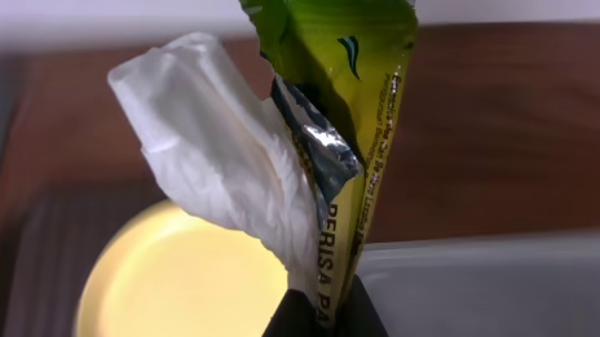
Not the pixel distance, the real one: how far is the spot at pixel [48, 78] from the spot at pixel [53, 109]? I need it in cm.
Just about 4 centimeters.

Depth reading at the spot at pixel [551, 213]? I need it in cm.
35 centimeters or so.

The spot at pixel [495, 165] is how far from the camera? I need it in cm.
Roughly 37 centimeters.

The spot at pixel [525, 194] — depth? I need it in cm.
Its depth is about 36 centimeters.

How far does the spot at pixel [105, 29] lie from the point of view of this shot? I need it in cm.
The depth is 41 centimeters.

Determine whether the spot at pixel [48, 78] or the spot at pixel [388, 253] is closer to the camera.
Pretty sure it's the spot at pixel [388, 253].

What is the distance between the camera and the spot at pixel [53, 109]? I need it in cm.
It's roughly 43 centimeters from the lens.

